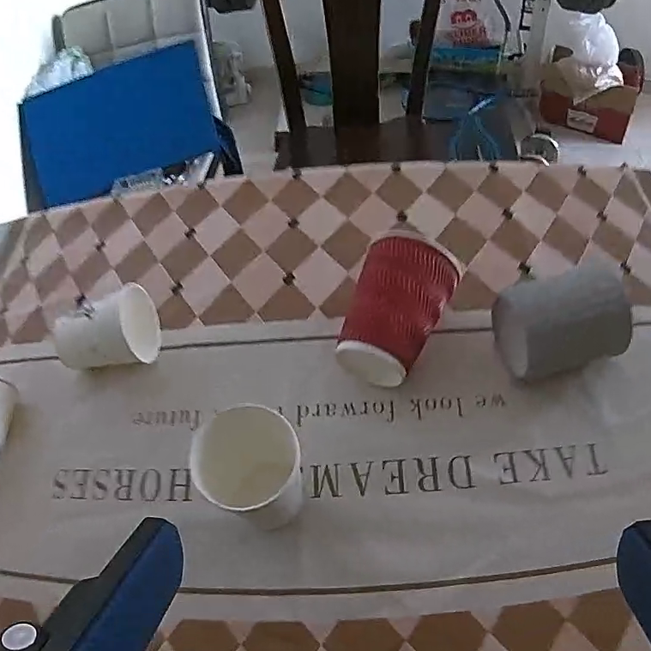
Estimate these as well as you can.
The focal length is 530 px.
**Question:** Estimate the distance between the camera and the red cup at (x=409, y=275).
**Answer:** ~0.42 m

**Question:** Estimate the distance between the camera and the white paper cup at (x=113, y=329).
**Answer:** ~0.41 m

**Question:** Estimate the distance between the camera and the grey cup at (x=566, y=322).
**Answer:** ~0.40 m

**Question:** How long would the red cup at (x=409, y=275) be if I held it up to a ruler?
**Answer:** ~0.13 m

